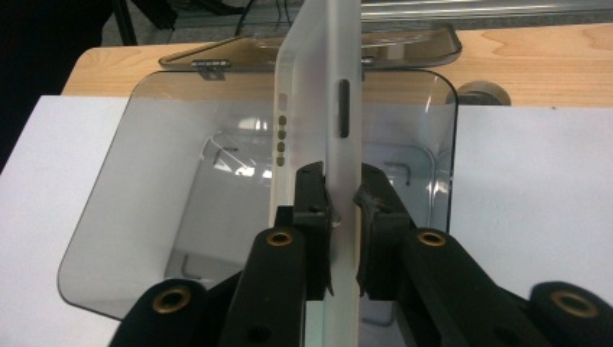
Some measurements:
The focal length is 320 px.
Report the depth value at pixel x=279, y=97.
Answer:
0.207 m
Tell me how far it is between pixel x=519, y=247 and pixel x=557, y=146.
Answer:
0.085 m
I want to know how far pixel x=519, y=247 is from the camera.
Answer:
0.222 m
